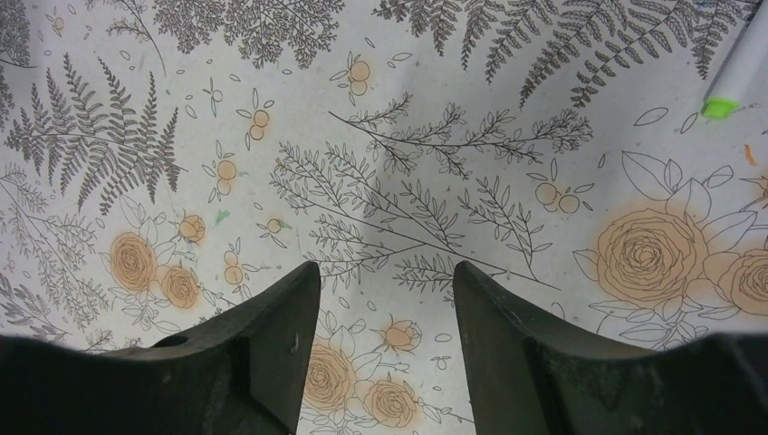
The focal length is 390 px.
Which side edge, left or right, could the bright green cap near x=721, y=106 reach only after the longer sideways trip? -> left
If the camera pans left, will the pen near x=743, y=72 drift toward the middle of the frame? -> no
